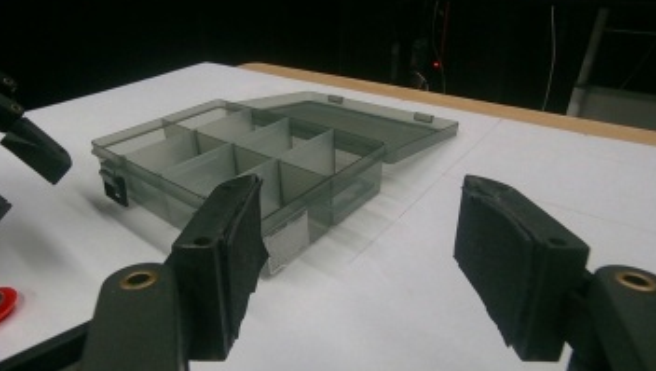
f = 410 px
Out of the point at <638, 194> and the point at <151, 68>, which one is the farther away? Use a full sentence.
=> Out of the point at <638, 194> and the point at <151, 68>, the one further from the camera is the point at <151, 68>.
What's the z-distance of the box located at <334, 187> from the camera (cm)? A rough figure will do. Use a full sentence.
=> Relative to the camera, the box located at <334, 187> sits at a depth of 25cm.
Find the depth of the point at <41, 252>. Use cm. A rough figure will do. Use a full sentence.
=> The image puts the point at <41, 252> at a depth of 26cm.
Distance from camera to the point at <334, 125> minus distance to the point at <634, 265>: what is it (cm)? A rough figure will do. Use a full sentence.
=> The extra depth of the point at <334, 125> over the point at <634, 265> is 20cm.
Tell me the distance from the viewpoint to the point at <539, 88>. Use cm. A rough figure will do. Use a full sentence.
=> The camera sees the point at <539, 88> at a depth of 167cm.
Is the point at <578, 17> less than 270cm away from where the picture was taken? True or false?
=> true
